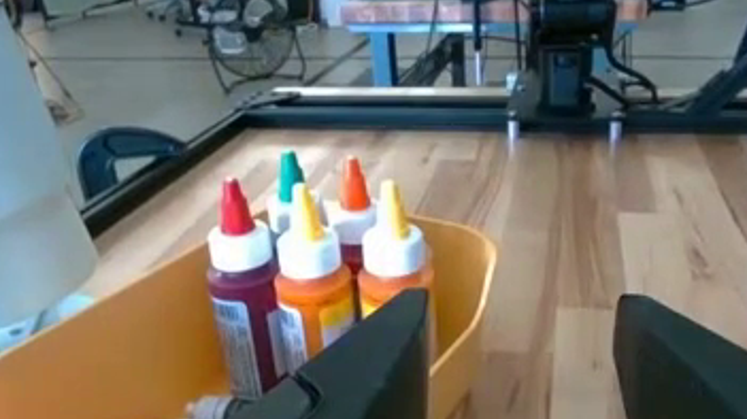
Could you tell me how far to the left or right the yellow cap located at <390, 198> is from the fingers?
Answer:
Left by 4.7 cm.
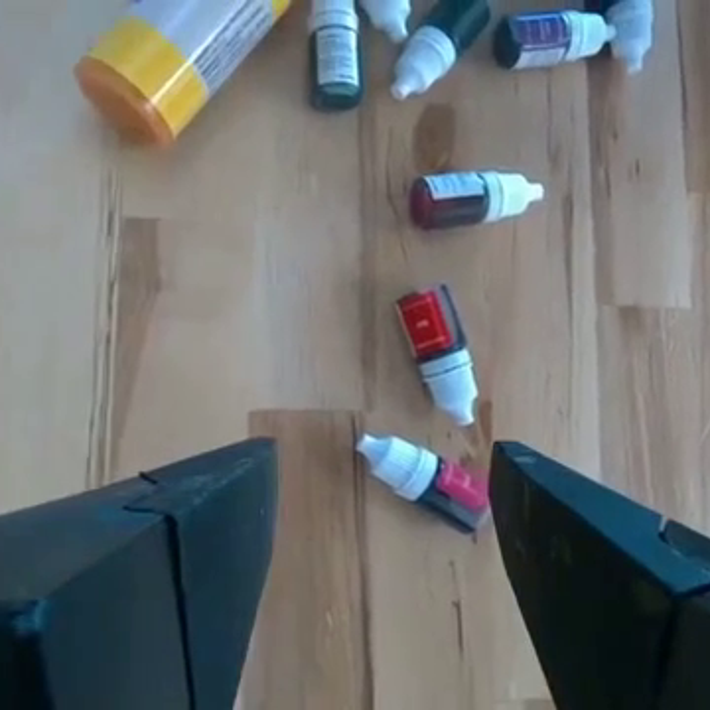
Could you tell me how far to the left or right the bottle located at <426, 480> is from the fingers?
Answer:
Right by 2.1 cm.
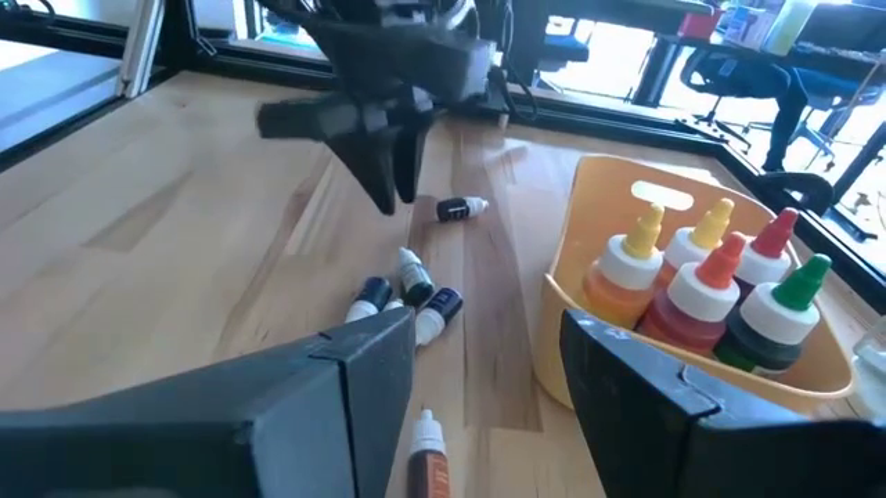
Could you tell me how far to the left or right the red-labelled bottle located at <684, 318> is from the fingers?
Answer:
Right by 9.8 cm.
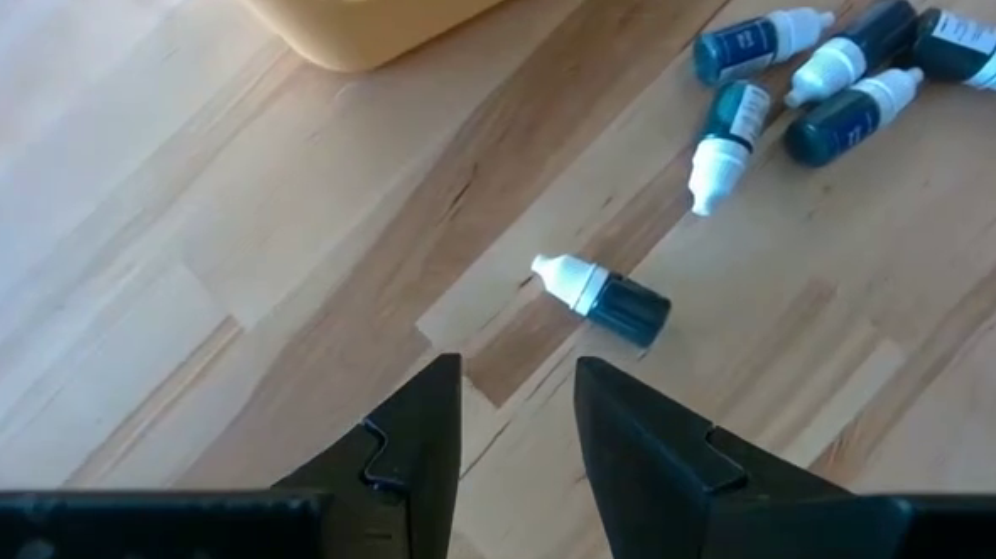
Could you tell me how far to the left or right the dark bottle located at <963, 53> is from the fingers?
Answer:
Right by 15.6 cm.
